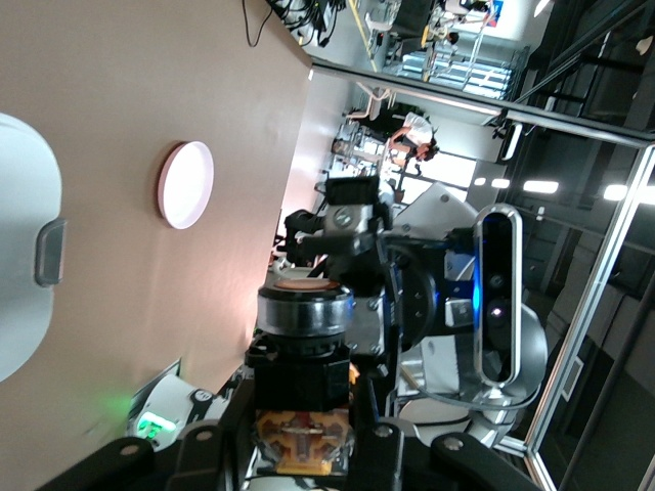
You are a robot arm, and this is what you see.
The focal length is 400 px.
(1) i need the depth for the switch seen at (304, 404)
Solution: About 6.0 in.
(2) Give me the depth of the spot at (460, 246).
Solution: The spot at (460, 246) sits about 10.2 in away.
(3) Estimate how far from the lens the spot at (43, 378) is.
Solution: Its depth is about 24.3 in.
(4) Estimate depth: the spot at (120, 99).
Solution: Its depth is about 23.9 in.
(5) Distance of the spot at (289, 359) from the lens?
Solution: I'd say 5.9 in.
